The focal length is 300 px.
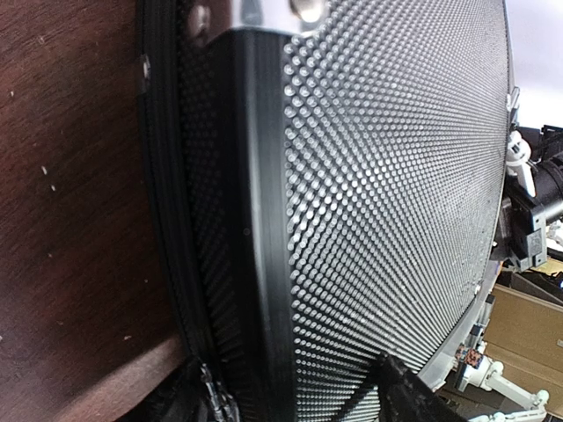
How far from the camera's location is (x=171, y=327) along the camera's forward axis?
10.3 cm

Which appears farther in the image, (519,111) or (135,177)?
(519,111)

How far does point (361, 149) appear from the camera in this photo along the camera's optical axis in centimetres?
7.2

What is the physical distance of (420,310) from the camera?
4.48 inches

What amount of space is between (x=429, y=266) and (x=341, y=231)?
0.198ft

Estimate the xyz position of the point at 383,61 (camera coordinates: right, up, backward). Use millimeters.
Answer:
(26, 44, -72)

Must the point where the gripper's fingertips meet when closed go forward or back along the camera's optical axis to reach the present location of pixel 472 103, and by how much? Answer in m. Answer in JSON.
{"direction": "forward", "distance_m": 0.024}

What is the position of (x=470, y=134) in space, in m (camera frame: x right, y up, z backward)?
(0.087, 0.041, -0.119)

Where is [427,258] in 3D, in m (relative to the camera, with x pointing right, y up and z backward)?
(0.054, -0.015, -0.107)

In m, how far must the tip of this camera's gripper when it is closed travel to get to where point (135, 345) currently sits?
0.059

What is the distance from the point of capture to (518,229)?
189 mm

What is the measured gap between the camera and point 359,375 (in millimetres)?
93

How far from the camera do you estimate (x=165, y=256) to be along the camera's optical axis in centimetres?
8.7

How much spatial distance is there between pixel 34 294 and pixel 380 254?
109 millimetres

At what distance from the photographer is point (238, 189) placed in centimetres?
5.5

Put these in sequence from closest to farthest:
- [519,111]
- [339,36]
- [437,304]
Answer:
[339,36]
[437,304]
[519,111]

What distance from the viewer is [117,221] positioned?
0.270 feet

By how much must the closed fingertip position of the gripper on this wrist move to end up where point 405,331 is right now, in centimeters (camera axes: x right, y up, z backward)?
(4.7, 0.7, -1.6)

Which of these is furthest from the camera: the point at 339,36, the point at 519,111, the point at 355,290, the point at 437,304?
the point at 519,111

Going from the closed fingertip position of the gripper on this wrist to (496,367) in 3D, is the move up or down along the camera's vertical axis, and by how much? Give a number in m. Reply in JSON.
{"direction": "down", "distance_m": 0.427}

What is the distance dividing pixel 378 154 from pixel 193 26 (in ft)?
0.185

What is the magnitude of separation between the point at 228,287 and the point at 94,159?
0.181 feet

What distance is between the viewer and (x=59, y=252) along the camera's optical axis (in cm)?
7.1

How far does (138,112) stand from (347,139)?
6.1 centimetres

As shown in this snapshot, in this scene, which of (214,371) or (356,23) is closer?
(356,23)

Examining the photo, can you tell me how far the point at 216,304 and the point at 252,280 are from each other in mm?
19

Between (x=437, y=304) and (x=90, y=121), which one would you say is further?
(x=437, y=304)
